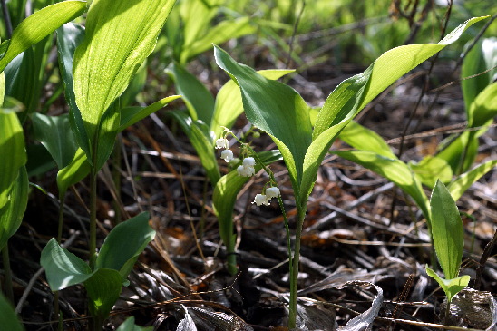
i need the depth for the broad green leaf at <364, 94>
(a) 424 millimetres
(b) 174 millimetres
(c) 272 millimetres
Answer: (a)
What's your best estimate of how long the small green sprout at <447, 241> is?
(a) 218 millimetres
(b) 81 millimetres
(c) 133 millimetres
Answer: (b)
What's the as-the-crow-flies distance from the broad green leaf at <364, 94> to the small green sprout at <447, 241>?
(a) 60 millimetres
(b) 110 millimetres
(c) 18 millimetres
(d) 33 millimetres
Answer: (b)
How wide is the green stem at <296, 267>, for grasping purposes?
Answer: 5 millimetres
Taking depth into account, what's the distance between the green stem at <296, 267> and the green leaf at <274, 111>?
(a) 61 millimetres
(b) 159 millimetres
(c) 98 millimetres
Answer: (c)
